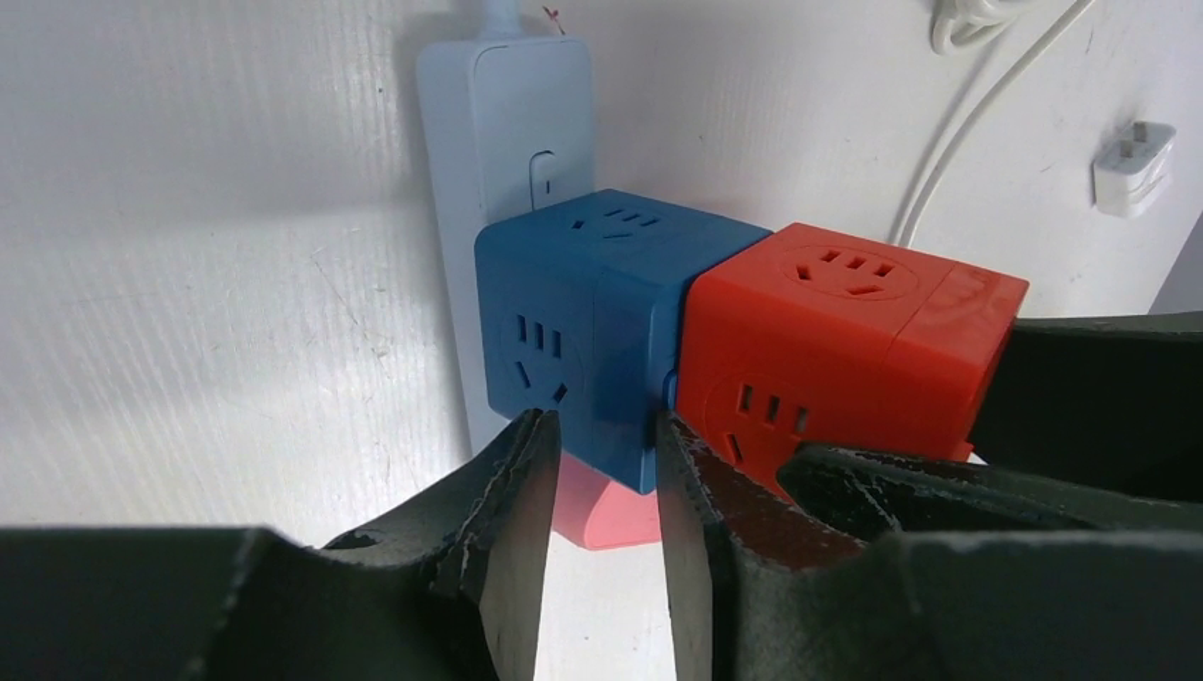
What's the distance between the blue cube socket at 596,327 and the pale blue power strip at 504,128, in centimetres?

They're about 6.6 centimetres apart.

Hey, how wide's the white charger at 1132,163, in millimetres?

That'd be about 47 millimetres.

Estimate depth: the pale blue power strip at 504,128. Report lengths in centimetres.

Around 17.4 centimetres.

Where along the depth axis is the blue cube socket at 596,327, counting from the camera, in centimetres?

Roughly 15.2 centimetres.

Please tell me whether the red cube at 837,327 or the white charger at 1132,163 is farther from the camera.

The white charger is further away.

